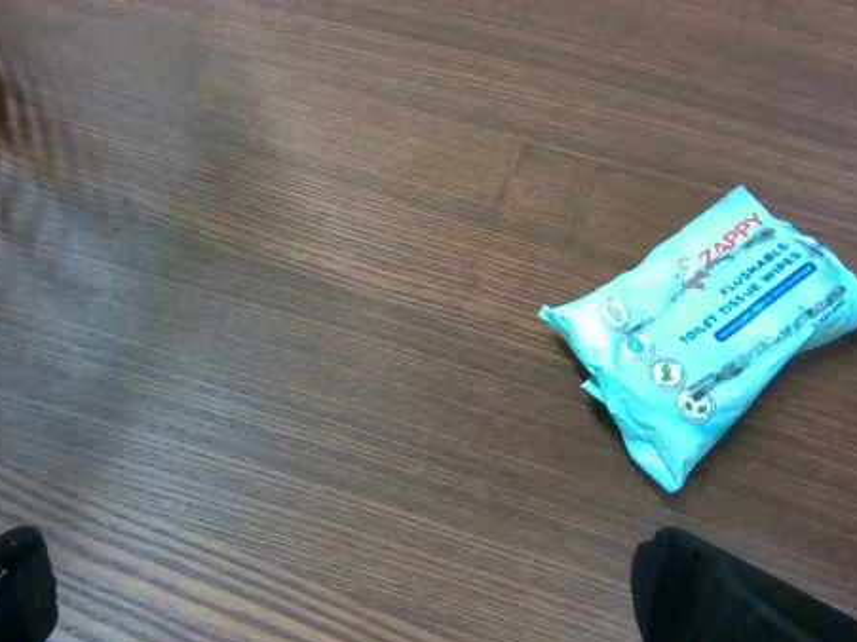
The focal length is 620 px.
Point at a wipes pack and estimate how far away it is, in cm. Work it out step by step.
Position in the image: (742, 293)
Edges: (606, 403), (802, 235)
Size in pixels = √((802 − 606)² + (403 − 235)²) = 258 px
Physical size ≈ 10.6 cm
Depth = focal length × physical size / size in pixels = 620 × 10.6 / 258 = 25.5 cm
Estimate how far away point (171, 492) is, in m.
0.25
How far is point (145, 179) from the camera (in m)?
0.29
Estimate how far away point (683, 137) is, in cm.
30.4
